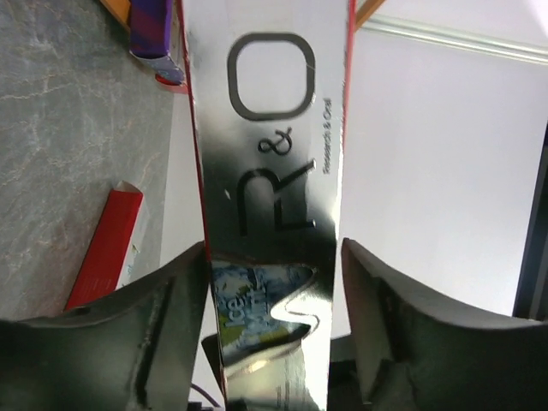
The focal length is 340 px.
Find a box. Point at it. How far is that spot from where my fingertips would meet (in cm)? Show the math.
Where the fingertips would meet: pixel (275, 248), depth ≈ 14.9 cm
Box: pixel (107, 265), depth ≈ 34.3 cm
Ahead = object depth − fingertip depth = 34.3 − 14.9 = 19.4 cm
Right of the fingertips ≈ -17.5 cm
Down from the fingertips ≈ 4.2 cm
Distance = √(ahead² + right² + down²) = √(19.4² + (-17.5)² + 4.2²) = 26.5 cm
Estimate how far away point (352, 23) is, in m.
0.096
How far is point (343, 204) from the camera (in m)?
0.820
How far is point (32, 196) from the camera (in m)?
0.244
